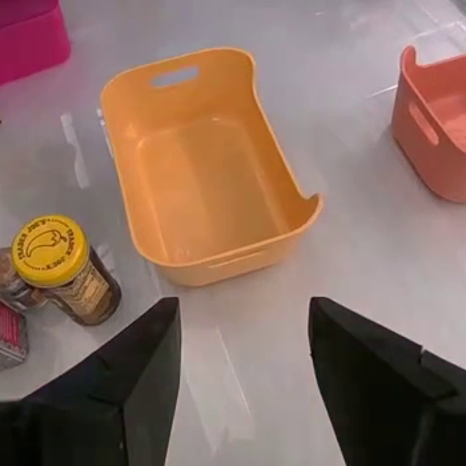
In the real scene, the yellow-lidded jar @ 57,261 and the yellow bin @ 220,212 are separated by 17 cm, point to point.
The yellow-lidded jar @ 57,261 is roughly 4 cm across.
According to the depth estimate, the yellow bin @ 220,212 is 41 cm from the camera.
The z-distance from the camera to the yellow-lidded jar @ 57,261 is 28 cm.
